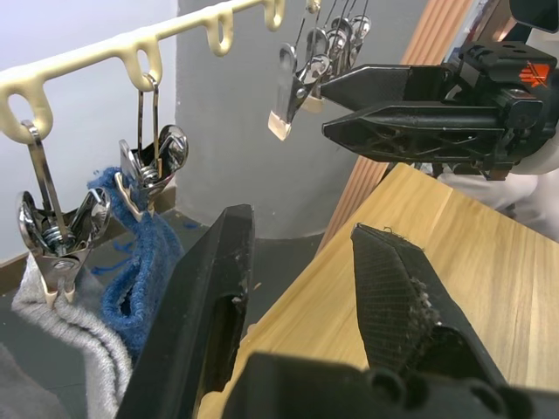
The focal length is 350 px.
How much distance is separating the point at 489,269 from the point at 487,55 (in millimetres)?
341

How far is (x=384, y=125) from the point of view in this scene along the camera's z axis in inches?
5.41

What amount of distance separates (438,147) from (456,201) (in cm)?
42.3

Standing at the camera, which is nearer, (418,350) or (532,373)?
(418,350)

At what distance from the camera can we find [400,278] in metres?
0.072

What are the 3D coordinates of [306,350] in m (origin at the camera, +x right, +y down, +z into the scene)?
(0.025, 0.133, 0.326)

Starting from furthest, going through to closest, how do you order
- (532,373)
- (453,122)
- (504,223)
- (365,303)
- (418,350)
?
(504,223), (532,373), (453,122), (365,303), (418,350)

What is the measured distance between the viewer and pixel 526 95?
0.140 metres

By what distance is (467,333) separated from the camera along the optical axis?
60mm

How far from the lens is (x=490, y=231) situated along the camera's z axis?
46.9cm

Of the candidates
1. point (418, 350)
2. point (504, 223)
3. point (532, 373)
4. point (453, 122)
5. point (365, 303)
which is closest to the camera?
point (418, 350)

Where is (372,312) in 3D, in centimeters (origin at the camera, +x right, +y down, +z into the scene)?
(2.2, 2.4, 8.1)

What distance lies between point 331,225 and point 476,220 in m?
0.251

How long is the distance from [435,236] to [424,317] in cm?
43.4

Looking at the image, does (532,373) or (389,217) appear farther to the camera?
(389,217)

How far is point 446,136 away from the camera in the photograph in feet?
0.468

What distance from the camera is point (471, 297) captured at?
0.386 metres

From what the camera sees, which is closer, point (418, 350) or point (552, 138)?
point (418, 350)

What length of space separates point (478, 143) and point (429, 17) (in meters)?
0.525

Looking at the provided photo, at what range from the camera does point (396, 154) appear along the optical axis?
14.9cm

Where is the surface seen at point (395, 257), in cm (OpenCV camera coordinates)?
(2.6, 1.0, 7.6)

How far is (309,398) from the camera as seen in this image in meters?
0.045

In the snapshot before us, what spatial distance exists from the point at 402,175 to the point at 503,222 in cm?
16.1
